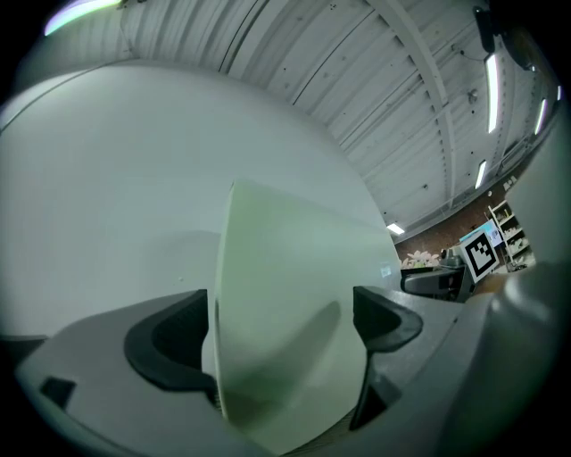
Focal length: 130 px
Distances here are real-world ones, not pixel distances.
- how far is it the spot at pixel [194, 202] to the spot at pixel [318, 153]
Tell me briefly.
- Estimated: 599 millimetres.
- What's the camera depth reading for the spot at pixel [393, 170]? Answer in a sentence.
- The depth is 1860 millimetres.
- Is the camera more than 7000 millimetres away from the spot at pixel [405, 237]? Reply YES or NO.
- NO
